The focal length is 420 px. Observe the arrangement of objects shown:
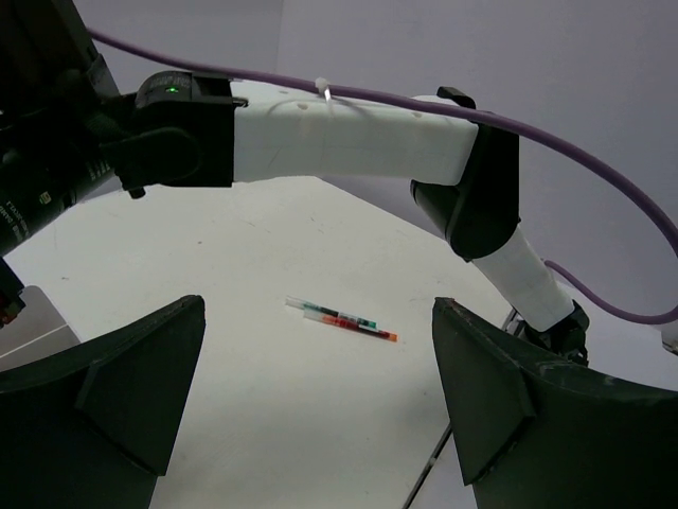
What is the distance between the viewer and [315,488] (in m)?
0.42

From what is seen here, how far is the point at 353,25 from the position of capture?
864mm

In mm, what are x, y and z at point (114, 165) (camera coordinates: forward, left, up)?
(244, 128, 55)

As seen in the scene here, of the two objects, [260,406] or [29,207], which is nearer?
[29,207]

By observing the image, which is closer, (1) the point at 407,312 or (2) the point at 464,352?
(2) the point at 464,352

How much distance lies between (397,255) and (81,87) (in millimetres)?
630

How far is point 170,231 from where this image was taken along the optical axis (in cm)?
72.0

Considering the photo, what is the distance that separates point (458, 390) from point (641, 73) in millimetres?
746

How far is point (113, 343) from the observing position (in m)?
0.10

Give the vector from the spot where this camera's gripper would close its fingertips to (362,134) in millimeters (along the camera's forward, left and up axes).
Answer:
(136, -27, 102)

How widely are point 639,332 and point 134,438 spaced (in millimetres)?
884

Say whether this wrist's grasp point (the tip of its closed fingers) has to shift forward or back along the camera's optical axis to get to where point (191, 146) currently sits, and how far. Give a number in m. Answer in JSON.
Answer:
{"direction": "forward", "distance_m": 0.098}

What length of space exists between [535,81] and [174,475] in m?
0.79

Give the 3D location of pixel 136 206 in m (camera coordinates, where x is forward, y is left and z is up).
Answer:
(0.763, 0.359, 0.097)

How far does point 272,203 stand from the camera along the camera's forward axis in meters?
0.87

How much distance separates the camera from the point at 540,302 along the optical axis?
1.492 feet

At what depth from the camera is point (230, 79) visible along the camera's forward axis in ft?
0.96

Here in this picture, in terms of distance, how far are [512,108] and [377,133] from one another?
0.58m

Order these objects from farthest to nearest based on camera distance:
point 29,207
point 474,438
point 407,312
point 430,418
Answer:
point 407,312 > point 430,418 > point 29,207 > point 474,438

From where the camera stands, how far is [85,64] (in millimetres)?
234

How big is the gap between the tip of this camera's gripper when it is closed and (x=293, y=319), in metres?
0.47

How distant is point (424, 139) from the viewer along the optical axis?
0.30 m

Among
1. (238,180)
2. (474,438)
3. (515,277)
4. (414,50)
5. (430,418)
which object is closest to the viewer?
(474,438)

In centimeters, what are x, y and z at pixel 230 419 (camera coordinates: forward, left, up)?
(46.5, 11.3, -18.0)

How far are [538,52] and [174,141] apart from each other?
0.69 meters

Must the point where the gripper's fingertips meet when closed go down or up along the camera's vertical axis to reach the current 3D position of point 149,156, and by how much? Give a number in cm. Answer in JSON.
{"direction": "up", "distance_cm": 7.7}
